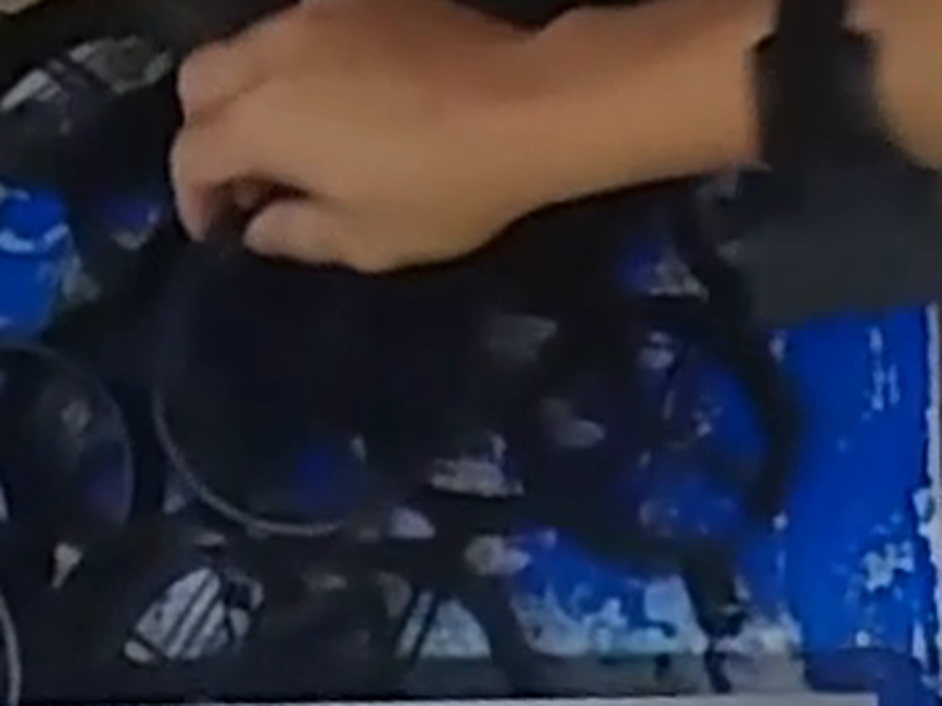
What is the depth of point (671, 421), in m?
0.72
